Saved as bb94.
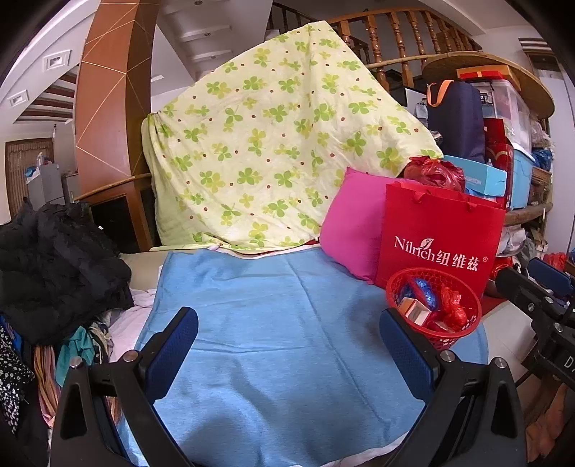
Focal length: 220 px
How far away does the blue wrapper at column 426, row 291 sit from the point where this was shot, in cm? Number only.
43.7
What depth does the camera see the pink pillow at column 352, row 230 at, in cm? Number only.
72.3
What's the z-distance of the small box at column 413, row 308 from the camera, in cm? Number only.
37.3
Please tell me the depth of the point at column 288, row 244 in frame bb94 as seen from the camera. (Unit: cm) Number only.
107.3
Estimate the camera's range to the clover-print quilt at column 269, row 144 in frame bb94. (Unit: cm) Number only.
108.8
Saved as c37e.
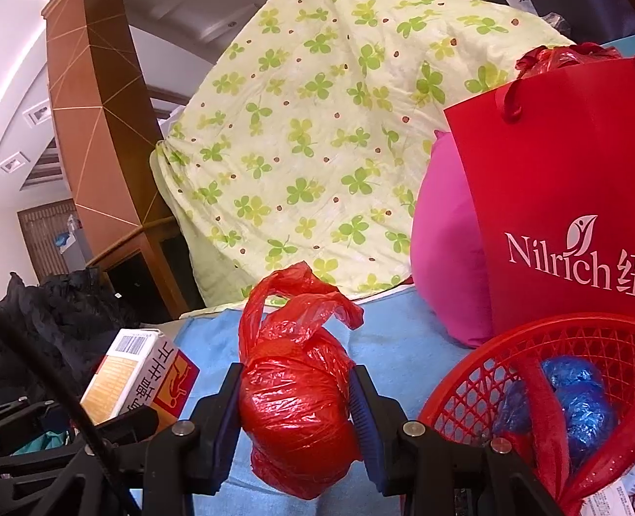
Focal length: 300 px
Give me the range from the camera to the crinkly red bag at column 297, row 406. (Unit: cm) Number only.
9.3
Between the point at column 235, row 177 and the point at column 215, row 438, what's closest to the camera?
point at column 215, row 438
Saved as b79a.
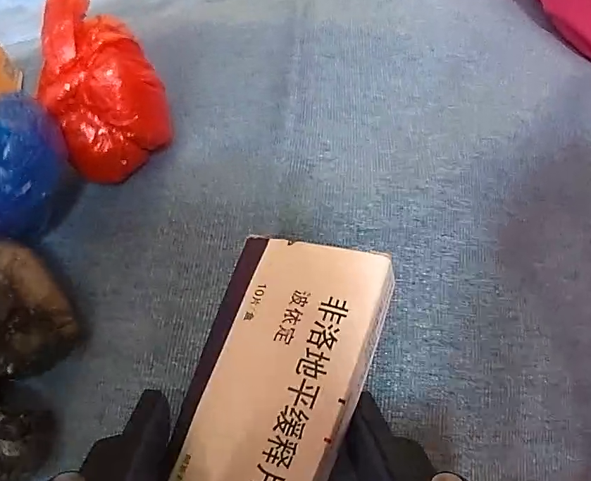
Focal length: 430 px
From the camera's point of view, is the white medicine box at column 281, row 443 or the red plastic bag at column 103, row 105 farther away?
red plastic bag
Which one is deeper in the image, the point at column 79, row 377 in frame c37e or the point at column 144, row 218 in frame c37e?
point at column 144, row 218 in frame c37e
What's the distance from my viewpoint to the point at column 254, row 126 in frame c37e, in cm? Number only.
103.3
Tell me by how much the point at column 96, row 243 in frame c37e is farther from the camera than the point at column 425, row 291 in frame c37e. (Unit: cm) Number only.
52.1
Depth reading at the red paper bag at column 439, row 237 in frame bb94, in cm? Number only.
44.8
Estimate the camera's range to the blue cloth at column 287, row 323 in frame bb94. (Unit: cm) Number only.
56.2
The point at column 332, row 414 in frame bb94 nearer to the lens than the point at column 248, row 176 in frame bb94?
Yes
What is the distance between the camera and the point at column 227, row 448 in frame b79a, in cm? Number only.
9.2
